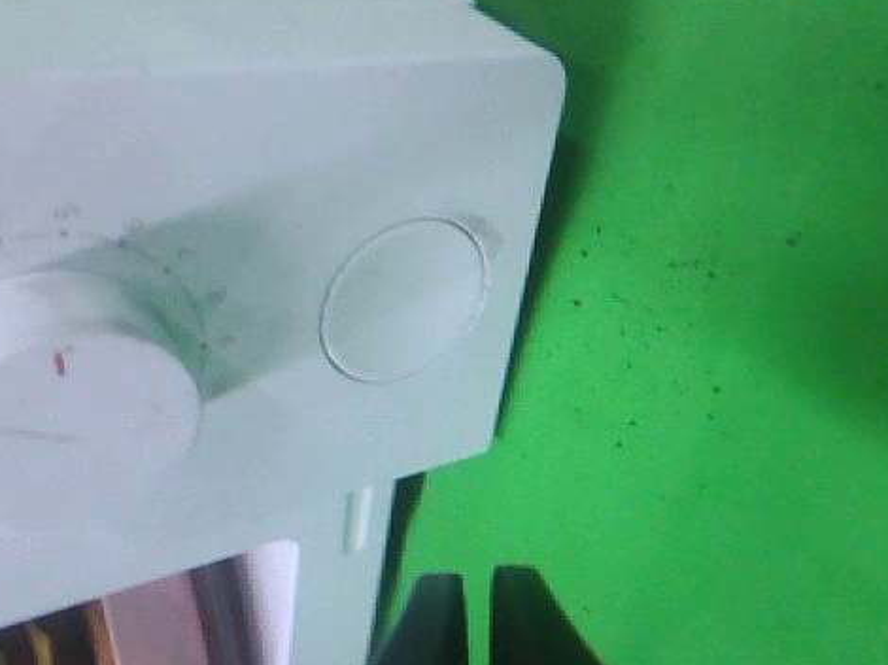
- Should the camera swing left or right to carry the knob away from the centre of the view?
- right
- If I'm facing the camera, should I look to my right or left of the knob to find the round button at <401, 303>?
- left
